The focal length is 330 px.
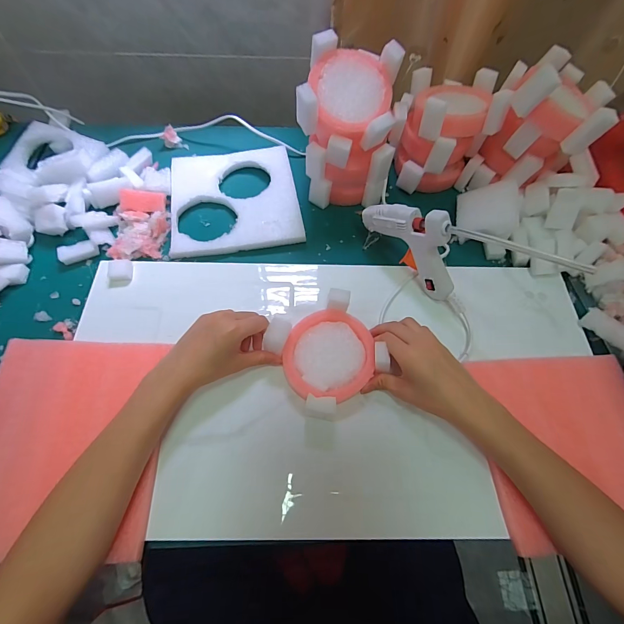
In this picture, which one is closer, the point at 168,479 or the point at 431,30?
the point at 168,479

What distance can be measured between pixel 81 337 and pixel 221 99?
0.535m

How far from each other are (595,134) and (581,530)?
39.5cm

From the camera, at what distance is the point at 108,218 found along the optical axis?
452mm

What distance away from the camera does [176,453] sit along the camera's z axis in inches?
12.81

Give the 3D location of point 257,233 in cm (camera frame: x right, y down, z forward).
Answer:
(-7.3, -10.5, 45.0)

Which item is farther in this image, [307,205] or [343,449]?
[307,205]

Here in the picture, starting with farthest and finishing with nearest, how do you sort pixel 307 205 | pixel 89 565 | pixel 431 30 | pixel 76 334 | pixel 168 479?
pixel 431 30 → pixel 307 205 → pixel 76 334 → pixel 168 479 → pixel 89 565

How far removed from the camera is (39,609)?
9.17 inches

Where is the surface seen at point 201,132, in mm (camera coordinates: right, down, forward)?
(-180, -292, 546)

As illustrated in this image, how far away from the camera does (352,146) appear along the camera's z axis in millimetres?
407

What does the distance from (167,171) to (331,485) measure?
473 mm

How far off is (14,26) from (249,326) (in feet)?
2.279

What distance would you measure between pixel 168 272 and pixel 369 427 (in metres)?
0.302

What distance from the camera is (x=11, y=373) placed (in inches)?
13.38

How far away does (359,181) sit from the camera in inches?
18.05

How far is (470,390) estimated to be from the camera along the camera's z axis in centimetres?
30.8

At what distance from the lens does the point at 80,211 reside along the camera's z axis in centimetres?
43.6

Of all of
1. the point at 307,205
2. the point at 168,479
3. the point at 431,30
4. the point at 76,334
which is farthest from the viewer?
the point at 431,30

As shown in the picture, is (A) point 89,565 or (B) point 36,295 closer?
(A) point 89,565

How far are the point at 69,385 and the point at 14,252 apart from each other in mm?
205

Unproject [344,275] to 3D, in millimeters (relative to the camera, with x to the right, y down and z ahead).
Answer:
(43, -47, 435)

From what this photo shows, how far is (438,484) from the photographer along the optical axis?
1.096ft
